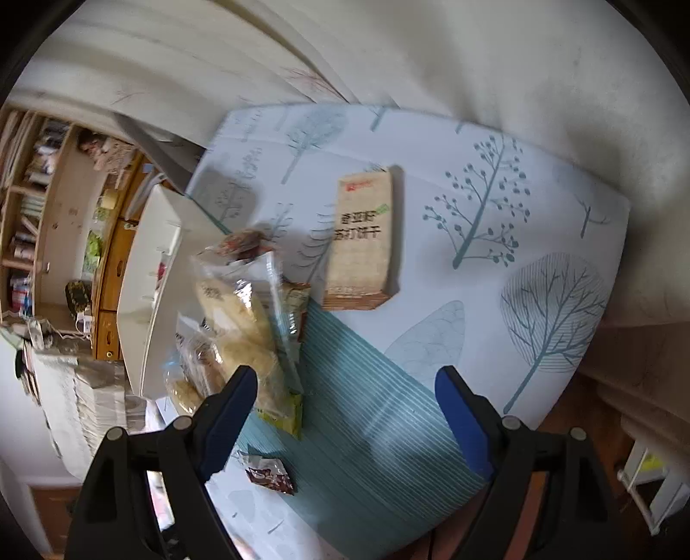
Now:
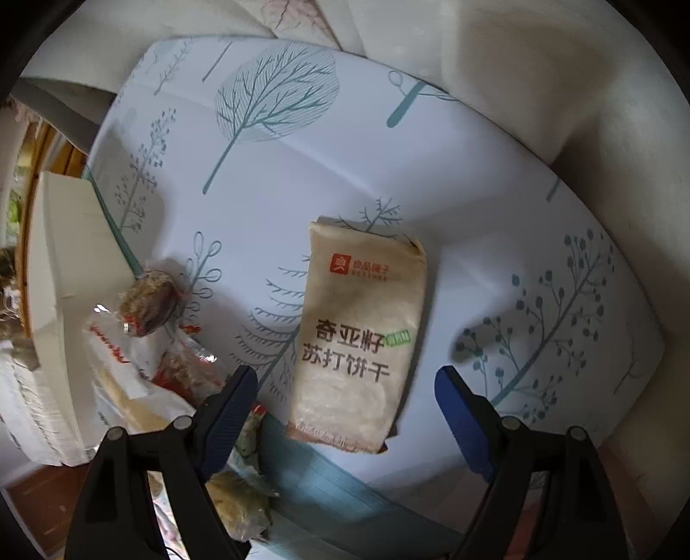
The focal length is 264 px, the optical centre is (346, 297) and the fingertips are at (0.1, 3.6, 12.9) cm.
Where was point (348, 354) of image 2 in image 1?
[358, 227]
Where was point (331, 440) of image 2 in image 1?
[351, 292]
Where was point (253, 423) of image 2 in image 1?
[300, 300]
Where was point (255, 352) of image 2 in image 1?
[308, 257]
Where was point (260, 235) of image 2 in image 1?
[314, 193]
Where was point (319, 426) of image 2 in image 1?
[343, 284]
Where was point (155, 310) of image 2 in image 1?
[247, 242]
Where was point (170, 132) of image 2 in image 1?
[258, 160]
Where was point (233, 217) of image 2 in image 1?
[299, 190]
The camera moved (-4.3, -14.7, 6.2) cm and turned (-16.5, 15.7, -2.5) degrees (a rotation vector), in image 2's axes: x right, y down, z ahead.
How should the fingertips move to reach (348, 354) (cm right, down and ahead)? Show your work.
In image 1: (358, 227)
Lens distortion: small
Corrected for the turn = (358, 227) rotated by (16.5, -15.7, 2.5) degrees = (286, 132)
Parallax in y = 132 - 354 = -222 px
Pixels from centre = 132 - 297 = -165 px
Depth = (focal length * move down - pixels from centre * move ahead) / parallax = (264 * (-14.7) - (-165) * 6.2) / (-222) = (-3880.8 - (-1023)) / (-222) = -2857.8 / (-222) = 12.9 cm
Right of the camera = (x - centre x) * depth / focal length = (348 - 346) * 12.9 / 264 = 0.1 cm
Down from the camera = (y - centre y) * depth / focal length = (354 - 297) * 12.9 / 264 = 2.8 cm
Offset = (right, down, depth) - fingertips = (0.1, 2.8, 12.9) - (0.1, 3.6, 12.9) = (0.0, -0.8, 0.0) cm
Between the fingers? yes
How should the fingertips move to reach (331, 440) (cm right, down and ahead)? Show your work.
In image 1: (351, 292)
Lens distortion: large, but it has little effect on this depth
Corrected for the turn = (351, 292) rotated by (16.5, -15.7, 2.5) degrees = (277, 210)
Parallax in y = 210 - 440 = -230 px
Pixels from centre = 210 - 297 = -87 px
Depth = (focal length * move down - pixels from centre * move ahead) / parallax = (264 * (-14.7) - (-87) * 6.2) / (-230) = (-3880.8 - (-539.4)) / (-230) = -3341.4 / (-230) = 14.5 cm
Right of the camera ~ -0.9 cm
Down from the camera ~ 8.8 cm
Offset = (right, down, depth) - fingertips = (-0.9, 8.8, 14.5) - (0.1, 3.6, 12.9) = (-1.0, 5.2, 1.6) cm
Between the fingers? no
